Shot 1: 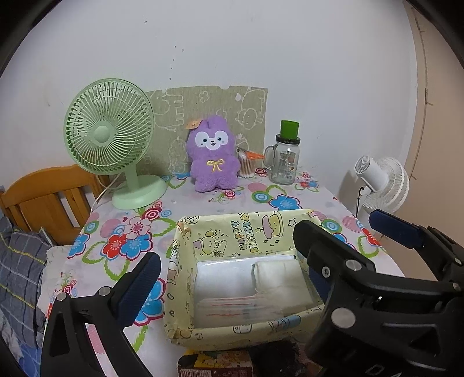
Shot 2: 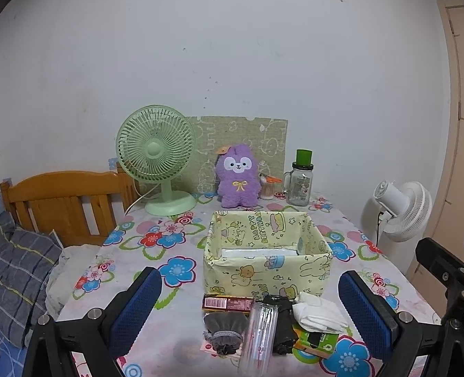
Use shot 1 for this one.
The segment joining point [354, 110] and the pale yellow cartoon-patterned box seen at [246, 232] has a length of 28.8 inches.
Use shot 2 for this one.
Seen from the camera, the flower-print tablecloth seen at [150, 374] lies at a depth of 7.1 inches.
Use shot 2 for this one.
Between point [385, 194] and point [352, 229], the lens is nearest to point [352, 229].
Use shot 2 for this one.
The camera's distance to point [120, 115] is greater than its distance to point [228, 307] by 16.6 inches.
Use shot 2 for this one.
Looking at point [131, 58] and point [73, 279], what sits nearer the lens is point [73, 279].
